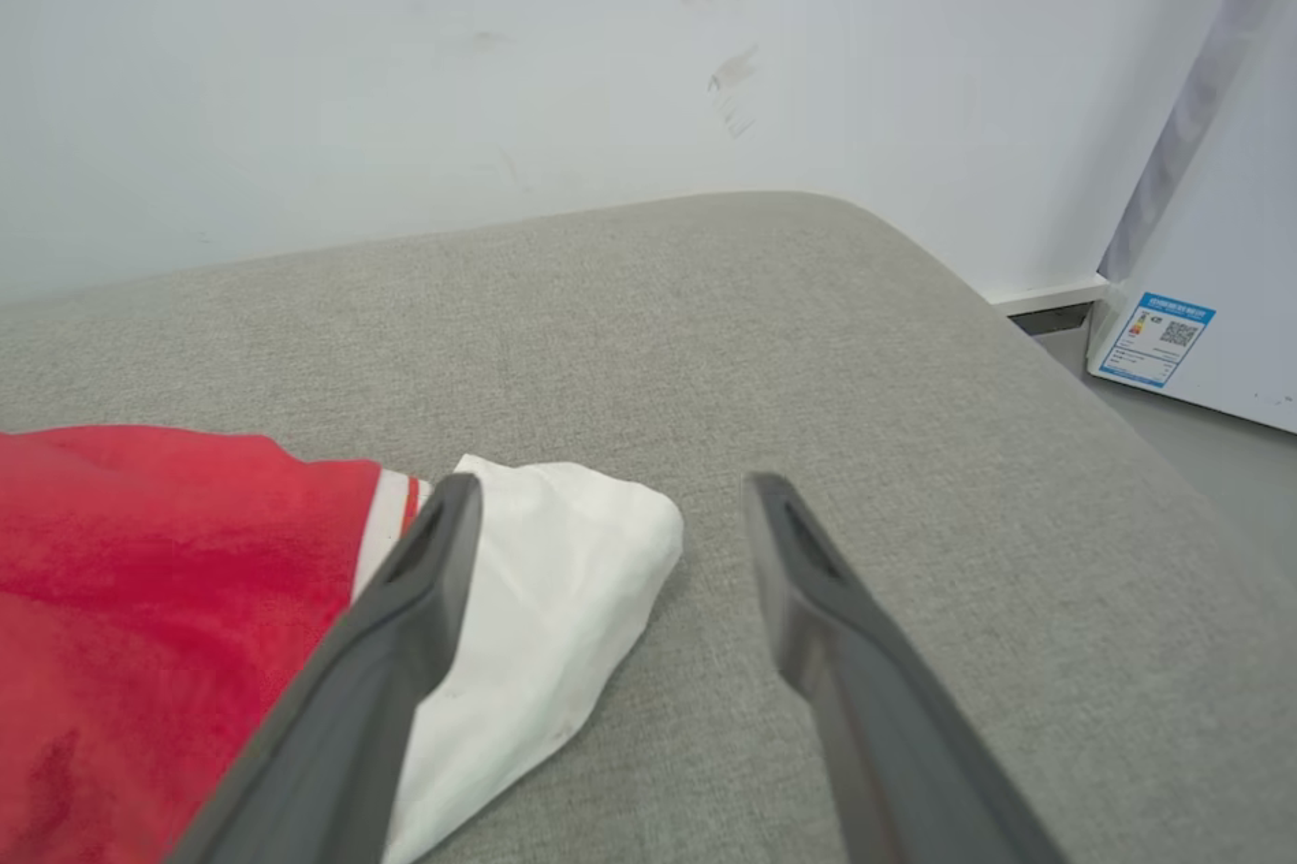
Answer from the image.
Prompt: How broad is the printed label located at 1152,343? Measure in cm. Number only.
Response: 7

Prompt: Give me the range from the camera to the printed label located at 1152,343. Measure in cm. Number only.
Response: 70

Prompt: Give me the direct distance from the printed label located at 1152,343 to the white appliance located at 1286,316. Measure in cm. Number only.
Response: 11

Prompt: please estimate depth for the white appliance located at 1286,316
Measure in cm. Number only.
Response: 62

